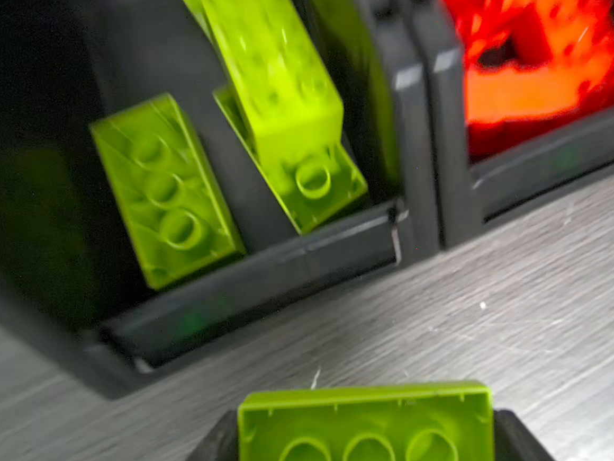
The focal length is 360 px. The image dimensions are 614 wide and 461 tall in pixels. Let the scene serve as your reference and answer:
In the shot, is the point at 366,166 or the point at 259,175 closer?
the point at 366,166

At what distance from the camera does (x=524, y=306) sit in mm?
144

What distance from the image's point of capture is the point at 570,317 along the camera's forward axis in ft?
0.463

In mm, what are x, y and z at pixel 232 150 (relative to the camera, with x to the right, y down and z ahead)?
(-32, -34, 170)

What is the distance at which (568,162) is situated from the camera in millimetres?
111

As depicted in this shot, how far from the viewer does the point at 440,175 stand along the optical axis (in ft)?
0.338

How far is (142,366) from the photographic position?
11.4cm

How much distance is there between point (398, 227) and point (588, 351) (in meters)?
0.109

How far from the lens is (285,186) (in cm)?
14.0

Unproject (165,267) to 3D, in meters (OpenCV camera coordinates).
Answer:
(-0.049, 0.012, 0.138)

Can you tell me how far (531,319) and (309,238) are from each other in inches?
4.28

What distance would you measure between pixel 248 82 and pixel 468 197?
0.082m

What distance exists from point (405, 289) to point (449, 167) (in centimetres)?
6.6

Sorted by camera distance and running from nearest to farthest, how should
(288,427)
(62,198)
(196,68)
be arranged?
(288,427) < (62,198) < (196,68)

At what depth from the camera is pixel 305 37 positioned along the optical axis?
5.13 inches

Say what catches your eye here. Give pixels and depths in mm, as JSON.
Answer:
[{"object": "black bin", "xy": [252, 280], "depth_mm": 110}]

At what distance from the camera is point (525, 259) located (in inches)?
5.84

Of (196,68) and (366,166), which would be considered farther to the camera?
(196,68)
